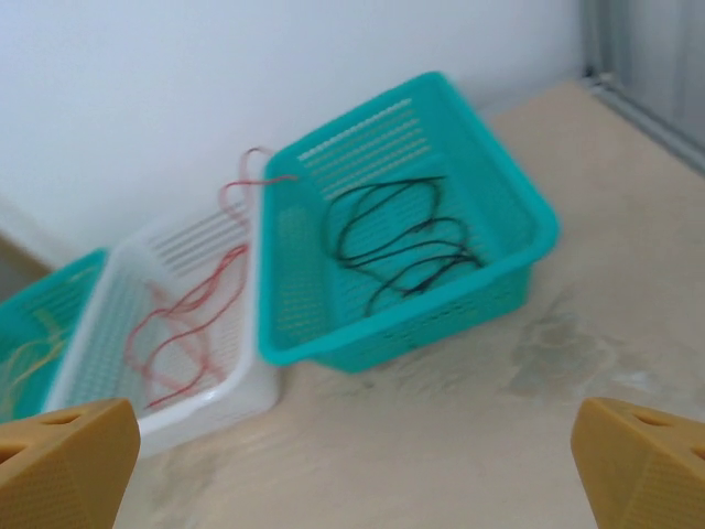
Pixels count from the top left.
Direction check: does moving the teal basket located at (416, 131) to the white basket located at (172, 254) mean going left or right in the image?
left
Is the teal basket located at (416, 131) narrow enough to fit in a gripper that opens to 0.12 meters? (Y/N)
N
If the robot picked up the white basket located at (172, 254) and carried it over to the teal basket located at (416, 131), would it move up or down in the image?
up
